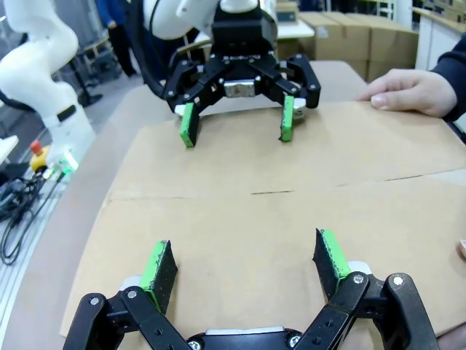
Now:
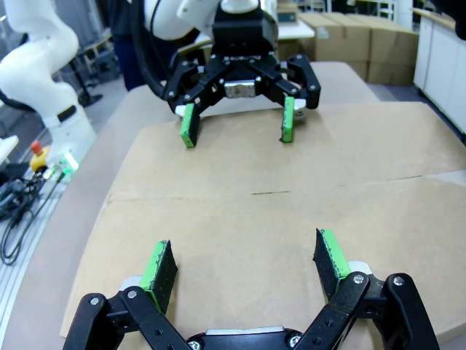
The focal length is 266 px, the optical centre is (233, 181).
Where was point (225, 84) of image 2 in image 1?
[224, 84]
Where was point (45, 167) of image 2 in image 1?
[45, 167]
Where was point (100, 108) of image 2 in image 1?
[99, 108]
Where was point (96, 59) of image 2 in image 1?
[96, 59]
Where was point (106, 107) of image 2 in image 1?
[106, 107]
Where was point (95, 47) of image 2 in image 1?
[94, 46]
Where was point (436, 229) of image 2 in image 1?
[436, 227]
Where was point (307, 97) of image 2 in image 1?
[307, 96]
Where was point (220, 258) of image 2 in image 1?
[220, 256]
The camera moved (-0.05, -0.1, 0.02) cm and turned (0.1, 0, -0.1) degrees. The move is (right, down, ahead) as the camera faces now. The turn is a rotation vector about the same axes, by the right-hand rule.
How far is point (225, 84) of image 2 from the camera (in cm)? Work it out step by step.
Match in image 1: (224, 84)
Lens distortion: small
With the camera's turn undone = (224, 84) rotated by (-0.1, 0, 0.1) degrees = (224, 85)
Parallax in x = 224 - 225 = -1 px, too small to triangulate
Estimated depth ≈ 25.0 cm
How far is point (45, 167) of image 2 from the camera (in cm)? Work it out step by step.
Match in image 1: (45, 167)
Lens distortion: too large to triangulate
Estimated depth ≈ 67.9 cm
